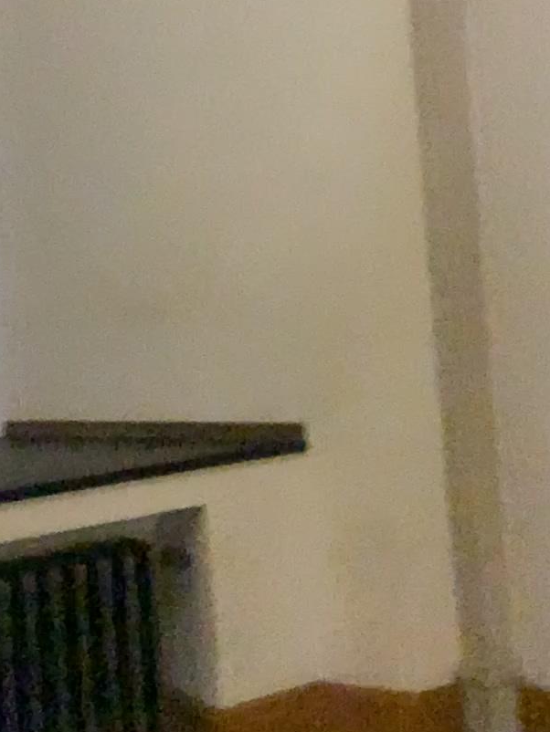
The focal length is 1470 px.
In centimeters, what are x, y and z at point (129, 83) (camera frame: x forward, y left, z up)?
(436, 44, 85)

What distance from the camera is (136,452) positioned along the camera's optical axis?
13.5 feet

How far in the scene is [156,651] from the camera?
13.4 feet

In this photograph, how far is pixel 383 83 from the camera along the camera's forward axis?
3910 millimetres

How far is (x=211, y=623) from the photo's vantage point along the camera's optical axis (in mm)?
4077

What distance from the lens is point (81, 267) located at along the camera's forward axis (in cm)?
454

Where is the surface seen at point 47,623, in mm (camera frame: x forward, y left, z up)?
(3877, 585, -658)

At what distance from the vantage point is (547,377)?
152 inches

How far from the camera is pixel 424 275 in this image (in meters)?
3.98

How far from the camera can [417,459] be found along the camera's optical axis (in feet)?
13.2

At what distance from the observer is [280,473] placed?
4.10 metres
